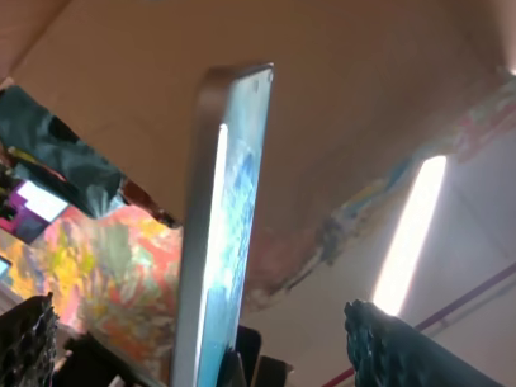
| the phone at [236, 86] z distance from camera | 3.6 inches |
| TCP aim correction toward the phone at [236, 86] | 0.3 inches right, 1.9 inches up |
